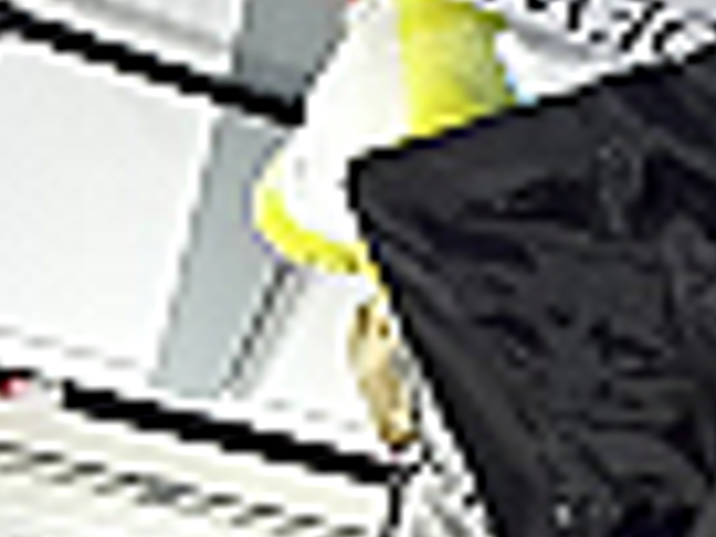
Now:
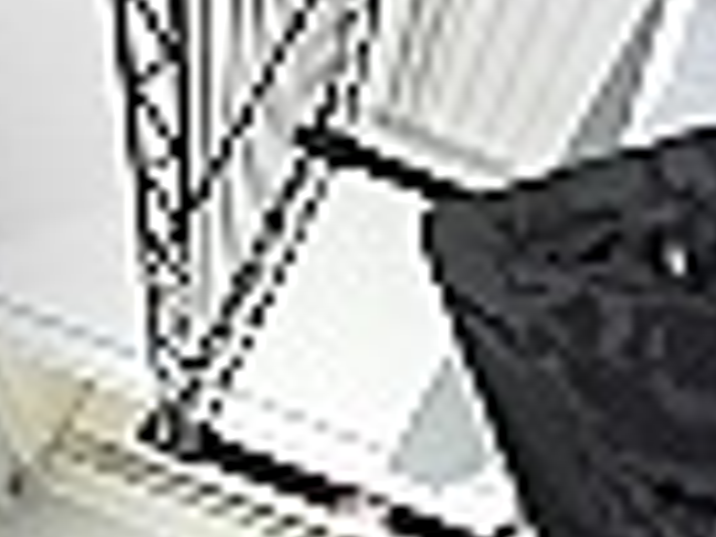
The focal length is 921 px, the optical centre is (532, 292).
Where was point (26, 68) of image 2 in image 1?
out of view
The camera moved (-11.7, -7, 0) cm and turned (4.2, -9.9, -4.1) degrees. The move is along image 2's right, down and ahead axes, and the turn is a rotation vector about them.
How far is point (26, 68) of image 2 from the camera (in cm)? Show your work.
Same point in image 1: out of view, so can't triangulate
Depth ≈ 103.3 cm
